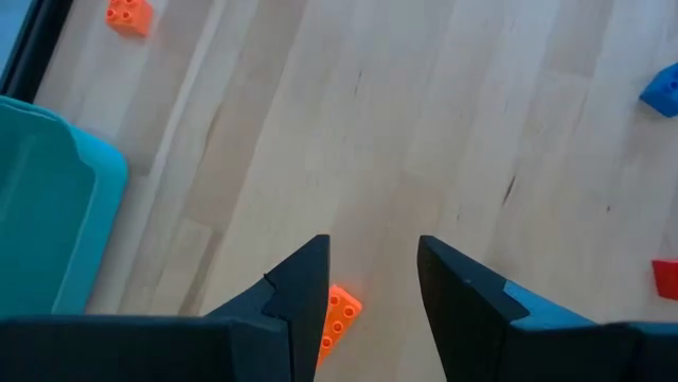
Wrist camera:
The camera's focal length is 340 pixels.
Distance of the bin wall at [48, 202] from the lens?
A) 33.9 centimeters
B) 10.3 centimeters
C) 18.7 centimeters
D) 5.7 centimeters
A
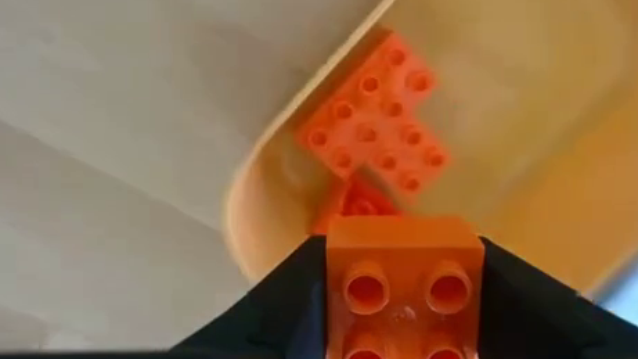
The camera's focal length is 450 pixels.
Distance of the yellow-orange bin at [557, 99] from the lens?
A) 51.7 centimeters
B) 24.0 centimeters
B
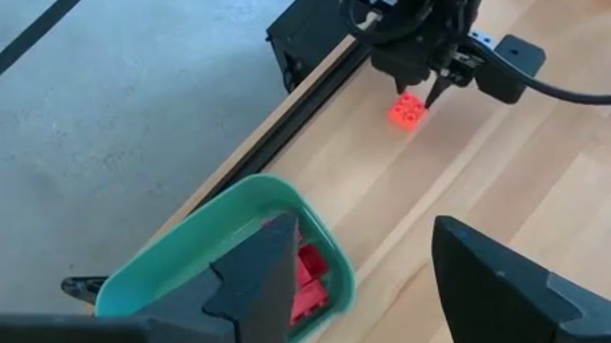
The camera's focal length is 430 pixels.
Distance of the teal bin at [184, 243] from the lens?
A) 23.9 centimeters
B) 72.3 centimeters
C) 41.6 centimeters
C
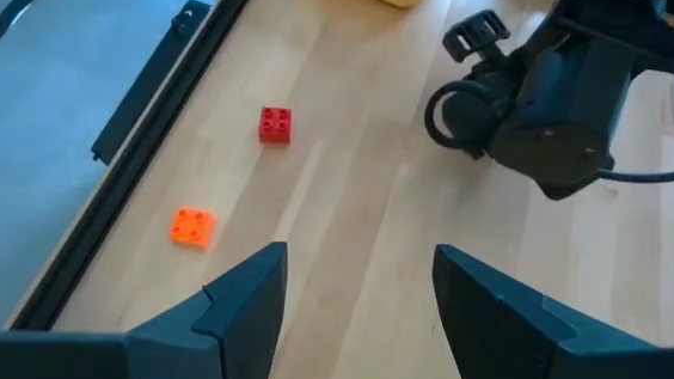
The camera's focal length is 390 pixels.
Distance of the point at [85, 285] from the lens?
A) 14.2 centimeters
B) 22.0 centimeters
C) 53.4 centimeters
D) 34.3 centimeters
D
